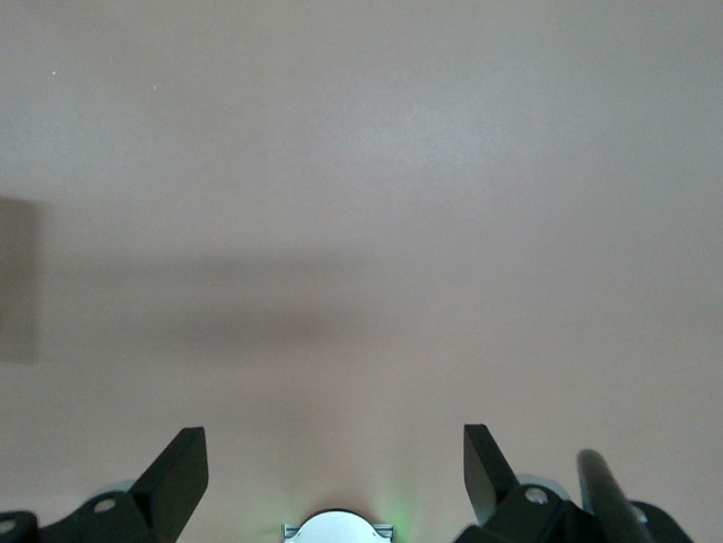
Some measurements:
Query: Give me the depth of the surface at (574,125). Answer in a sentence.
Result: As far as I can tell, the surface at (574,125) is 607 millimetres from the camera.
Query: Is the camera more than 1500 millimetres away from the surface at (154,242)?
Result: no
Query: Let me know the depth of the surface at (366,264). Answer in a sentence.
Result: Relative to the camera, the surface at (366,264) sits at a depth of 648 millimetres.
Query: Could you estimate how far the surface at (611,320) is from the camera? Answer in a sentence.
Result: The camera is separated from the surface at (611,320) by 662 millimetres.
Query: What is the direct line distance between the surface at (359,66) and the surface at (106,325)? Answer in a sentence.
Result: The real-world distance between the surface at (359,66) and the surface at (106,325) is approximately 539 millimetres.
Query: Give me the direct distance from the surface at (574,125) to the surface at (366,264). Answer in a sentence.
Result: The 3D distance between the surface at (574,125) and the surface at (366,264) comes to 351 millimetres.
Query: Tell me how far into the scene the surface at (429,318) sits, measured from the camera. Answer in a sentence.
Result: The distance from the camera to the surface at (429,318) is 664 millimetres.
